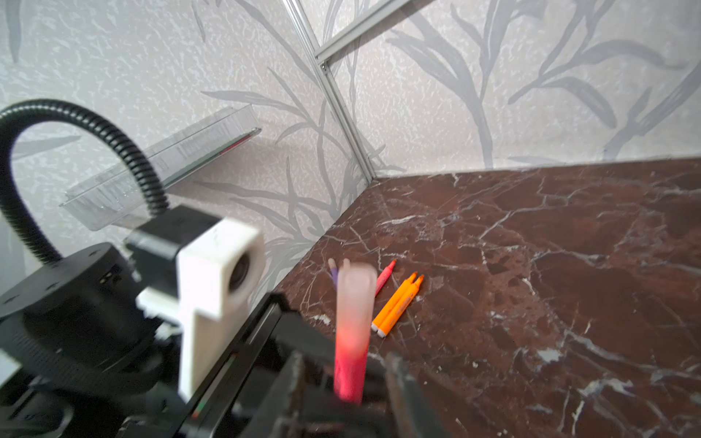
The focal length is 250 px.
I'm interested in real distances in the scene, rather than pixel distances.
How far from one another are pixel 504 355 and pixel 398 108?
1.925 ft

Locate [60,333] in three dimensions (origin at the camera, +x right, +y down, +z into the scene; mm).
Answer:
(-142, 53, 124)

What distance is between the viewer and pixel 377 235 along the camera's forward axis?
600 mm

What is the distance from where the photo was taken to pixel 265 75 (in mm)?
658

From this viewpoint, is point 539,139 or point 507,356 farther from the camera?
point 539,139

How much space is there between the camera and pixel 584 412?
0.762 ft

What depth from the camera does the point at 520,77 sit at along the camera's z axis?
0.472 metres

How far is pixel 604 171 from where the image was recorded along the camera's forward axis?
1.388 ft

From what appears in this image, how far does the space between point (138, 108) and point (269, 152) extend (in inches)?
11.13

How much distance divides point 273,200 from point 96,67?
41.6 centimetres

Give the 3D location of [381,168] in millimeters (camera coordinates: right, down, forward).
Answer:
(141, -172, 862)

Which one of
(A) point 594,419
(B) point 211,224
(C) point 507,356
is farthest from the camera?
(C) point 507,356

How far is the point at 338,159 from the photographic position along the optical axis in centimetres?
82.8

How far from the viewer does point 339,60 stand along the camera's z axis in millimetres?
702

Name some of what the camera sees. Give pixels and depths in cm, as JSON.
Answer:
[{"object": "capped pen", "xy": [351, 364], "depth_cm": 11.0}]

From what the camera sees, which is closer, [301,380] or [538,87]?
[301,380]

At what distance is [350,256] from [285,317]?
0.439 metres

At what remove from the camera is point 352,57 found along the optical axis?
0.671 m
